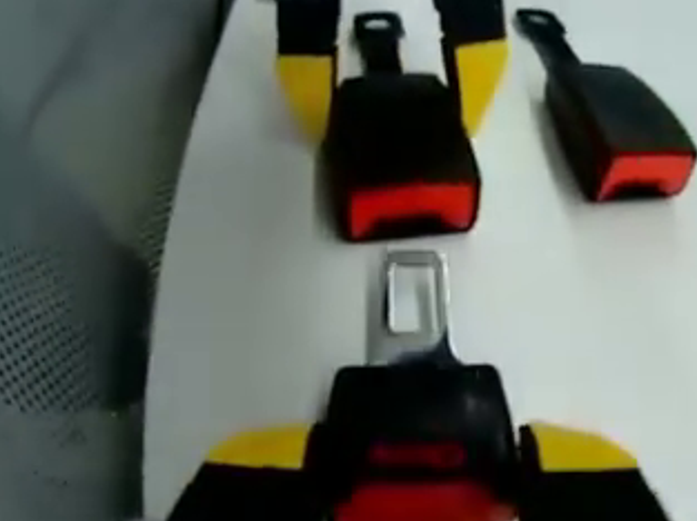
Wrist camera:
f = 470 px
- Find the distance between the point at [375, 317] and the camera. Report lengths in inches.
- Estimated at 6.2 inches.
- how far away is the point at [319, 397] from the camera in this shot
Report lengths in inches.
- Roughly 5.7 inches.
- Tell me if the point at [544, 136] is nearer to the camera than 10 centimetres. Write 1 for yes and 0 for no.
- 0
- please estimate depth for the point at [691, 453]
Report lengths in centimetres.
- That's 11.8 centimetres.
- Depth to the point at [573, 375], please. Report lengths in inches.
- The point at [573, 375] sits about 5.5 inches away.
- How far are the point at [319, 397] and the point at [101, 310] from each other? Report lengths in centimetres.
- Estimated: 9.2 centimetres.
